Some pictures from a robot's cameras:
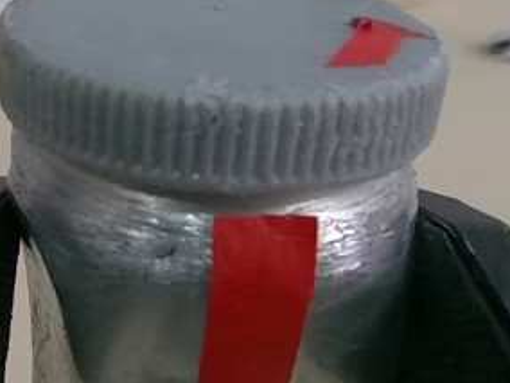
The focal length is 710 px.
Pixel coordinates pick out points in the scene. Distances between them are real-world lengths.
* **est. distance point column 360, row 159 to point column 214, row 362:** 0.9 inches.
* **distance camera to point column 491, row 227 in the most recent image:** 3.2 inches.
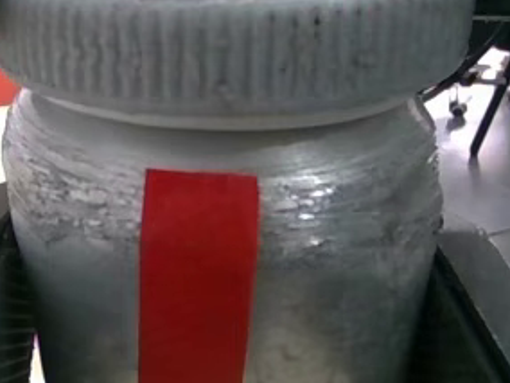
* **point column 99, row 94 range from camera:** 2.3 inches.
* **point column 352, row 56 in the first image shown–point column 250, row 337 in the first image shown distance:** 1.2 inches.
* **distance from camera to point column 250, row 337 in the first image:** 2.7 inches.
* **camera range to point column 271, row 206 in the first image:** 2.6 inches.
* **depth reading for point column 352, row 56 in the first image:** 2.9 inches.
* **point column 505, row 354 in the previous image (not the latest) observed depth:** 2.6 inches.
